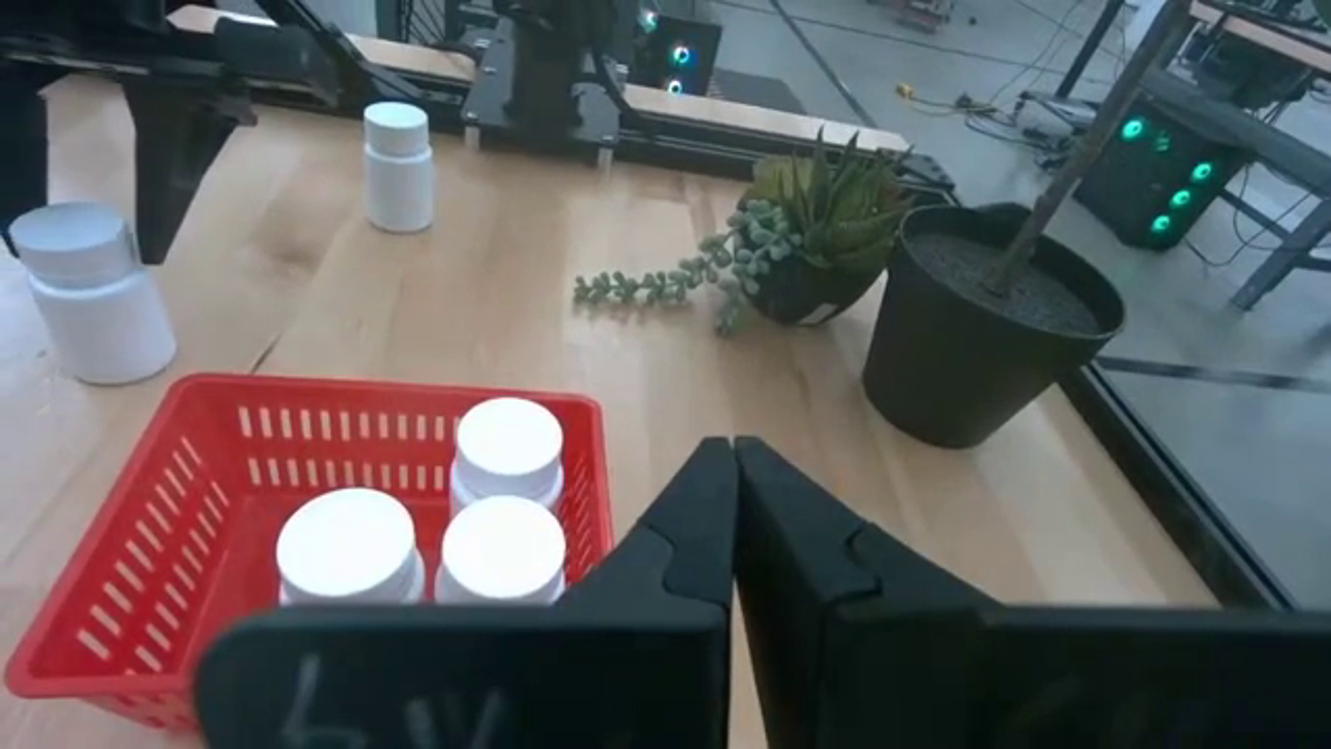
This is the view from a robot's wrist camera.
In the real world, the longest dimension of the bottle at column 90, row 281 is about 7.8 centimeters.
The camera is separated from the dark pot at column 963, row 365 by 33.9 centimeters.
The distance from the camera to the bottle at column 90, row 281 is 27.4 centimeters.
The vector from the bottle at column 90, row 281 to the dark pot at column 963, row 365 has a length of 39.3 centimeters.
